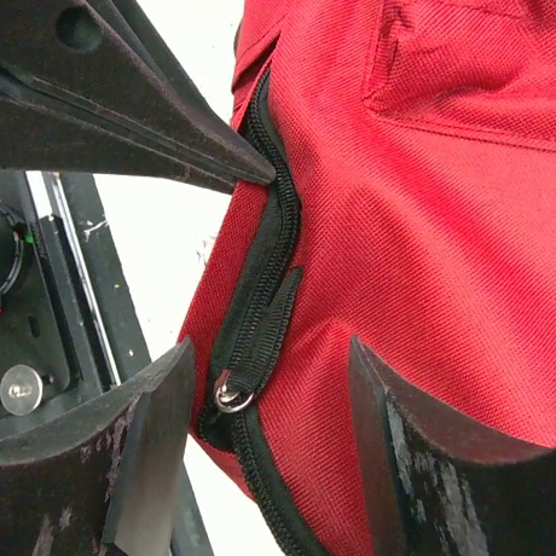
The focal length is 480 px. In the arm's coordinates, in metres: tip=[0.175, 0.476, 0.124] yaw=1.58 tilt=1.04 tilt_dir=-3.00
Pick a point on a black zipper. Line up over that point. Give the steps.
Black zipper: at (247, 345)
Going straight down, the gripper lands at: (270, 355)
Offset right in the image ≈ -0.008 m
Offset up in the image ≈ 0.003 m
Image right, in the arm's axes = (cos(yaw), sin(yaw)) = (cos(1.58), sin(1.58)) = (-0.009, 1.000)
Image up, in the arm's axes = (-sin(yaw), cos(yaw)) = (-1.000, -0.009)
Move = offset right × image right + offset up × image up = -0.008 × (-0.009, 1.000) + 0.003 × (-1.000, -0.009) = (-0.003, -0.008) m
Target = tip + move = (0.175, 0.476) + (-0.003, -0.008) = (0.172, 0.468) m
Distance to move = √((-0.003)² + (-0.008)²) = 0.009 m
Already lined up (within 0.02 m)? 0.009 < 0.02, so yes
